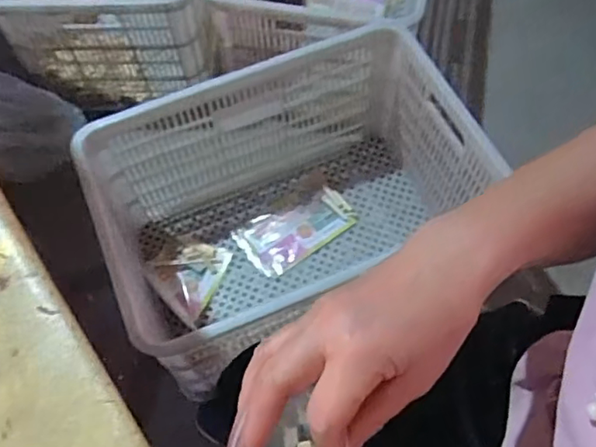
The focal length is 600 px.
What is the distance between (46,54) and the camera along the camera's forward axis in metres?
1.28

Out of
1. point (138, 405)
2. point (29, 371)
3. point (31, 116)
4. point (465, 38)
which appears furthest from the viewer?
point (465, 38)

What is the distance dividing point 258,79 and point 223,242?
345 mm

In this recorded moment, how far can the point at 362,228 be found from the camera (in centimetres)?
124.1

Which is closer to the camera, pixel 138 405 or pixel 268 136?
pixel 138 405

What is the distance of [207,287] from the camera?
1.18 meters

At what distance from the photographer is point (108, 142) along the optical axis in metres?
1.04

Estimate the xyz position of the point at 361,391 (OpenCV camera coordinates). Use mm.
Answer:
(30, 80, 285)

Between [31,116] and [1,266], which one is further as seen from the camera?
[31,116]

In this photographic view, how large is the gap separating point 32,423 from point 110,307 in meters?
0.82

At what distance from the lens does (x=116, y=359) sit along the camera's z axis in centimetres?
108.9

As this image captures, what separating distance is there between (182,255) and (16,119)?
414 millimetres

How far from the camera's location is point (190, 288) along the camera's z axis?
1.18 meters

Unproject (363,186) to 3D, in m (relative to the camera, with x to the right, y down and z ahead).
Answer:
(0.142, -0.080, 1.296)

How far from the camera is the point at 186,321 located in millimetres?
1116

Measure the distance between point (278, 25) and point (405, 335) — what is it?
3.351 feet

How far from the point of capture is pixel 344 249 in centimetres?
122.2

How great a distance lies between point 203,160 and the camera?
1.21 m

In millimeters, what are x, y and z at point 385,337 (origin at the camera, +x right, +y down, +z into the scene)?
(42, 55, 286)

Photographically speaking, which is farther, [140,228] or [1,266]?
[140,228]

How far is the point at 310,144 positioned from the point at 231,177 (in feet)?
0.61

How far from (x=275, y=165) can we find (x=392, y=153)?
0.866 ft

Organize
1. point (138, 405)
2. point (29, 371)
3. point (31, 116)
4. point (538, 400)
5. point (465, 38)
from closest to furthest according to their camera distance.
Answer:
point (29, 371), point (538, 400), point (138, 405), point (31, 116), point (465, 38)
